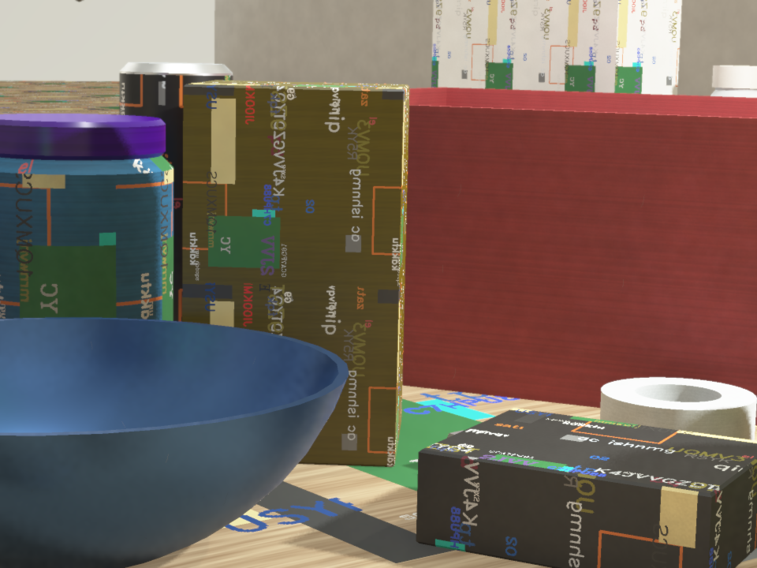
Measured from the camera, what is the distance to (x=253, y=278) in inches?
21.96

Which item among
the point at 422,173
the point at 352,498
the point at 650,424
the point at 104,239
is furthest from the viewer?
the point at 422,173

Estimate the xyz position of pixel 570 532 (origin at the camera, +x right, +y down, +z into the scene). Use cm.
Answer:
(5.4, 6.9, 45.5)

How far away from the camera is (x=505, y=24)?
1048mm

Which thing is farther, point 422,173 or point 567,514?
point 422,173

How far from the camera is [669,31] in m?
1.009

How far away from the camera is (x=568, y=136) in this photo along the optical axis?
658 mm

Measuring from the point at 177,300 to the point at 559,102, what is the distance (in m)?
0.308

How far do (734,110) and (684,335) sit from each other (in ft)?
1.014

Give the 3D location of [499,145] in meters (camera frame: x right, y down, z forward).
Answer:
(0.050, -0.057, 0.671)

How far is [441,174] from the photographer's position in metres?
0.683

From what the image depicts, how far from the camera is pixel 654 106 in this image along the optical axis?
37.06 inches

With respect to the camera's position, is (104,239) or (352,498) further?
(104,239)

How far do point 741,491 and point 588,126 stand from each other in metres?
0.230

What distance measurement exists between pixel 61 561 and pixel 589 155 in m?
0.309

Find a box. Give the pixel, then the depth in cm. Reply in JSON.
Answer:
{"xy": [305, 235], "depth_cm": 55.5}

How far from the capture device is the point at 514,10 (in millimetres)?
1041

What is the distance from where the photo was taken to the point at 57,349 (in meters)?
0.551
